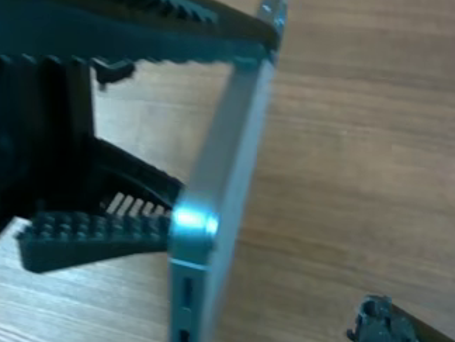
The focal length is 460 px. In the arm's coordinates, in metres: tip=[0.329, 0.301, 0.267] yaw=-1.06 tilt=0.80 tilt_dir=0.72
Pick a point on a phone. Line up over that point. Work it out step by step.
Phone: pixel (208, 179)
Going straight down, the gripper lands at: (162, 317)
Gap right in the image ≈ 0.011 m
Gap up in the image ≈ 0.026 m
Image right, in the arm's axes = (cos(yaw), sin(yaw)) = (cos(-1.06), sin(-1.06)) = (0.489, -0.872)
Image up, in the arm's axes = (-sin(yaw), cos(yaw)) = (0.872, 0.489)
Move = gap right × image right + gap up × image up = 0.011 × (0.489, -0.872) + 0.026 × (0.872, 0.489) = (0.028, 0.003) m
New position = tip + move = (0.329, 0.301) + (0.028, 0.003) = (0.357, 0.304) m
Length of the move = √(0.028² + 0.003²) = 0.028 m
Lined up to begin with (within 0.02 m)? 0.028 ≥ 0.02, so no
